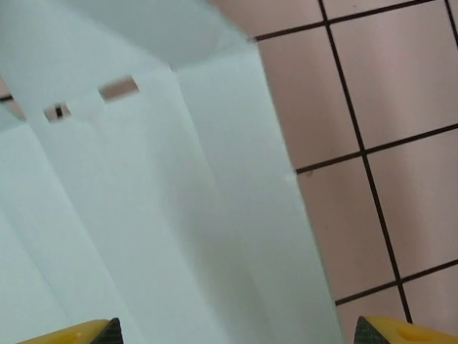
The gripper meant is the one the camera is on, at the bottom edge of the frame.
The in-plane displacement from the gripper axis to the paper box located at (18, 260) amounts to 14 cm left and 7 cm down.
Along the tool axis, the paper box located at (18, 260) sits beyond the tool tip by 13 cm.
